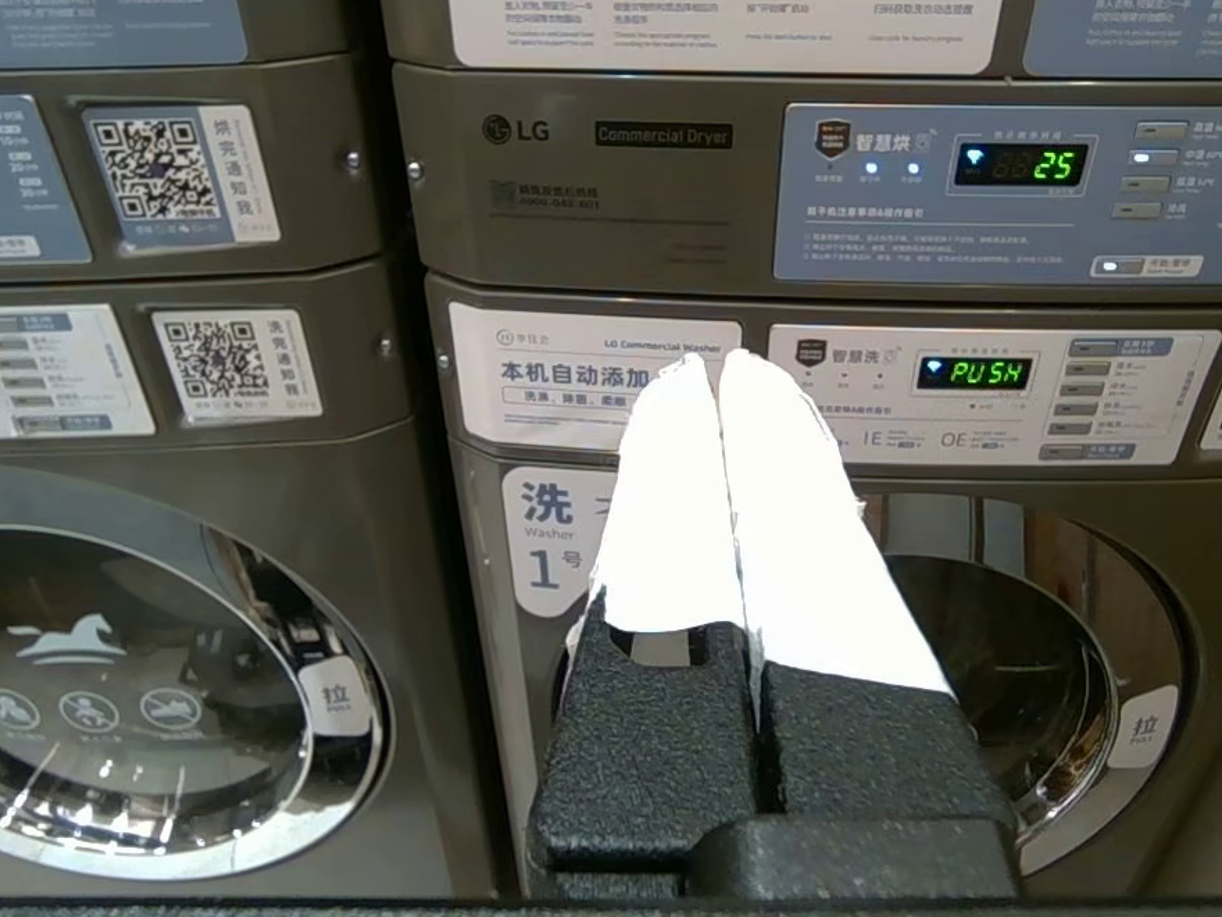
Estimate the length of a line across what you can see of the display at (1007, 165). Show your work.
Real span ~ 7.0 cm
Opposite edges: (957, 165), (1085, 165)
Apparent span = 1085 - 957 = 128 px
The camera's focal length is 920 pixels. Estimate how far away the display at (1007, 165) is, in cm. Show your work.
Depth = focal length * real span / apparent span = 920 * 7.0 / 128 = 50.3 cm
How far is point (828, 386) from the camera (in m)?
0.590
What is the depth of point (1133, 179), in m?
0.507
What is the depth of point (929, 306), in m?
0.557
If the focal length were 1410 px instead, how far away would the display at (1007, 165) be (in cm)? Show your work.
Depth = focal length * real span / apparent span = 1410 * 7.0 / 128 = 77.1 cm
